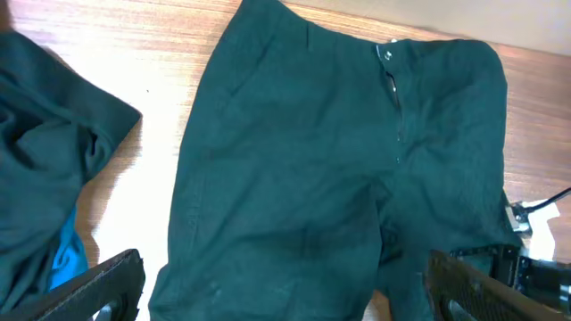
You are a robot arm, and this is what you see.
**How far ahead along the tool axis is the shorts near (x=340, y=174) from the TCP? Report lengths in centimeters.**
28.8 cm.

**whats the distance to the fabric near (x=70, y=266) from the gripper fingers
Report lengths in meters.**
0.311 m.

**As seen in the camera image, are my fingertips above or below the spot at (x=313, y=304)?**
Above.

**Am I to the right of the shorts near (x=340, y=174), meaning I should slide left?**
No.

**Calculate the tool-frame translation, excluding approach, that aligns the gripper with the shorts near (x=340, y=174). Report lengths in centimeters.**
Right by 7.6 cm / down by 12.4 cm.

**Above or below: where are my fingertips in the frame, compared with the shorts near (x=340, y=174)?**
Below.

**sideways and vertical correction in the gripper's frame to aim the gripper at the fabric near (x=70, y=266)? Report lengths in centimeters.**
Left by 22.4 cm / down by 15.7 cm.

